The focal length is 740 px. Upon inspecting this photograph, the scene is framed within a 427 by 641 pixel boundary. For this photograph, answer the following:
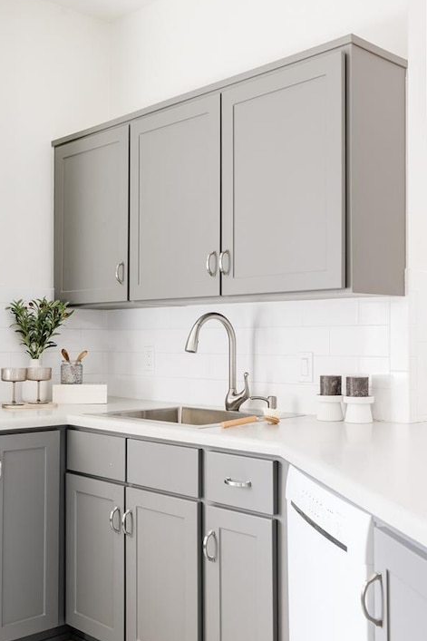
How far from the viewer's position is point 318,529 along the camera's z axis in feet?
5.40

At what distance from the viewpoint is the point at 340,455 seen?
1.86m

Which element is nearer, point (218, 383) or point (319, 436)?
point (319, 436)

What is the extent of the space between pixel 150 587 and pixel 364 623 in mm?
1304

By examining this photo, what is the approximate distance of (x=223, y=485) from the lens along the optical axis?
2.31 meters

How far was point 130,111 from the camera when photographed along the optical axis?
3.74 m

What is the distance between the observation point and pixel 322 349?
2.89 metres

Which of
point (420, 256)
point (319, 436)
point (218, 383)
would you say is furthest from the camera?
point (218, 383)

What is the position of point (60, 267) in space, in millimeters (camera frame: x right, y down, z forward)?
(-751, -262, 3599)

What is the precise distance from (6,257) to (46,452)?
1.08m

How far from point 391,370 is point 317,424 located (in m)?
0.34

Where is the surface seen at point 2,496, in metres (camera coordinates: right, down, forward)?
(-0.78, 0.65, 2.69)

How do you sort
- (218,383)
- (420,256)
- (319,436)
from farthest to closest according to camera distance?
1. (218,383)
2. (420,256)
3. (319,436)

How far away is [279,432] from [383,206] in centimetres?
85

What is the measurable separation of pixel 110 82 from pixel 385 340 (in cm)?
214

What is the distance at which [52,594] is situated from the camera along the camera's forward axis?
112 inches

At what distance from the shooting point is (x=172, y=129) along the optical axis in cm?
302

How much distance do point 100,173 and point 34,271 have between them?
59 cm

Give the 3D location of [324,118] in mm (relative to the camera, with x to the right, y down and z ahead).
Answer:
(367, -670, 2470)

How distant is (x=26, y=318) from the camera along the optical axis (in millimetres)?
3422

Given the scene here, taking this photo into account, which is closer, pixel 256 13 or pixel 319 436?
pixel 319 436

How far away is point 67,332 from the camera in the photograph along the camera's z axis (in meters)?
3.69

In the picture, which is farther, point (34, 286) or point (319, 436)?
point (34, 286)
